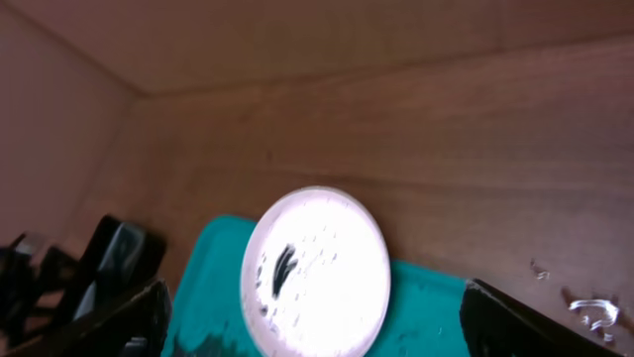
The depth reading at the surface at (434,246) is 307 millimetres.
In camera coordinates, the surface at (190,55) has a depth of 565 millimetres.
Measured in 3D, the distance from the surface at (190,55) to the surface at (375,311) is 513 millimetres.
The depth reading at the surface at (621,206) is 244 millimetres.
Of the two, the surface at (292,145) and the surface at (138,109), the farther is the surface at (138,109).
